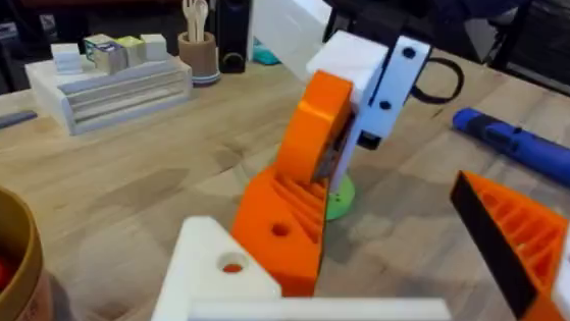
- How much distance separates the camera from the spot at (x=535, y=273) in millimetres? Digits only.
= 115
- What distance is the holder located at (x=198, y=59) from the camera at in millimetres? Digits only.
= 585
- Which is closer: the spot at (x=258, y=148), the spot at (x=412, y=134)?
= spot at (x=258, y=148)
